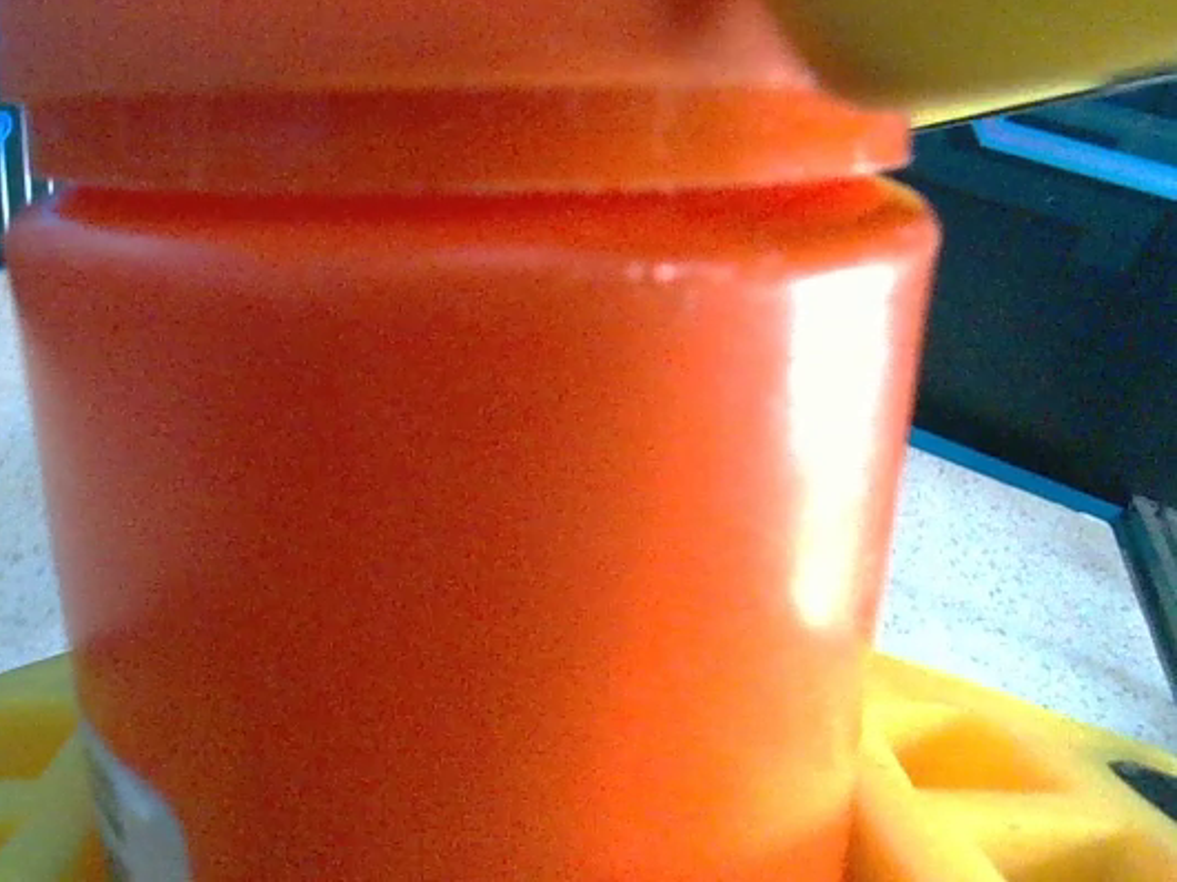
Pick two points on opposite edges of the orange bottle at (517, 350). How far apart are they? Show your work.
True span ≈ 5.2 cm
Edge pixels: (27, 350), (916, 350)
Apparent span = 916 - 27 = 889 px
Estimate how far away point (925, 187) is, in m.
0.594
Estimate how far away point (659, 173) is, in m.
0.044
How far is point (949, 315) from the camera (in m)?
0.613
